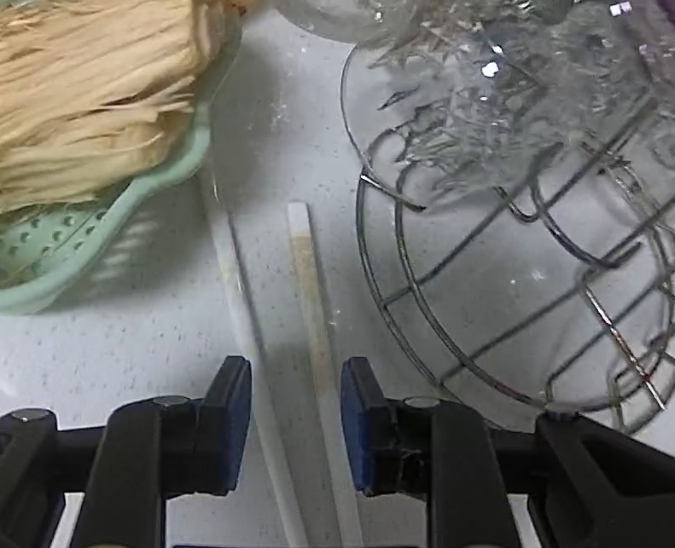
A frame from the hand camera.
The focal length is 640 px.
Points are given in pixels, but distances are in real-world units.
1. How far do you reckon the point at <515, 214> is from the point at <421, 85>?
10.1cm
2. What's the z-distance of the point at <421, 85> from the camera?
18.8cm
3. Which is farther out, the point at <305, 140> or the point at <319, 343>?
the point at <305, 140>
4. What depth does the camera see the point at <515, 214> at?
26.8cm
